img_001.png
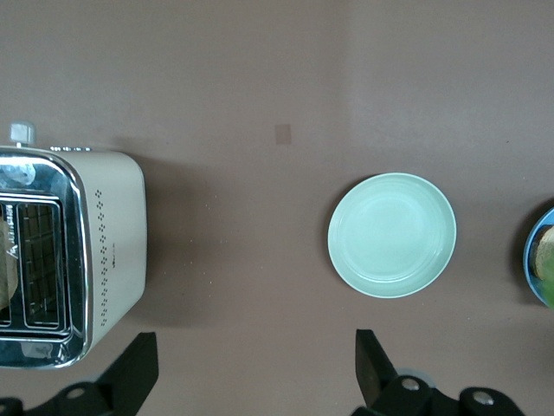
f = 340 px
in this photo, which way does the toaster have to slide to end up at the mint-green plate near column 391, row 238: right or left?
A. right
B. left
A

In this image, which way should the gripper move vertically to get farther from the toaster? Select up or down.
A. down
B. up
A

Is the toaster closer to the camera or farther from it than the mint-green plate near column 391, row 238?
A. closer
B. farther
A

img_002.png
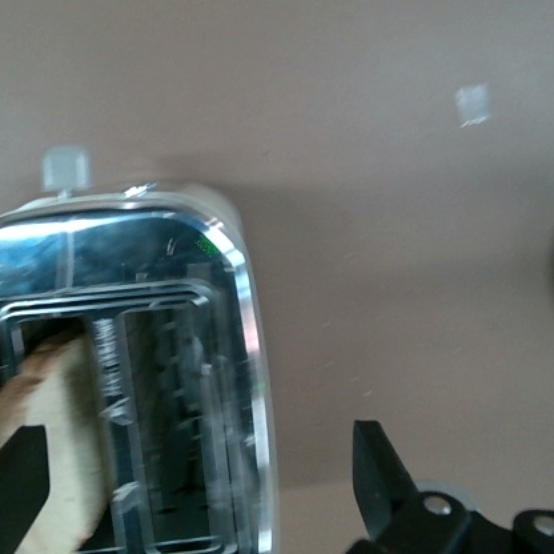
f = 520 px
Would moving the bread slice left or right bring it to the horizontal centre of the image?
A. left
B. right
B

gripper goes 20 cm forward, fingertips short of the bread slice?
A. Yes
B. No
B

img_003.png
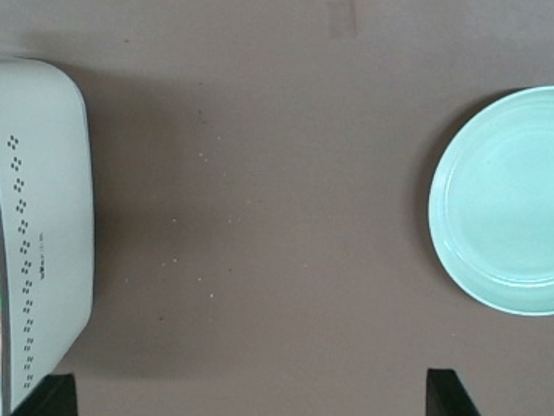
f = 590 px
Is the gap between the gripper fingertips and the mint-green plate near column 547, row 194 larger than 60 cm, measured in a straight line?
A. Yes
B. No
B

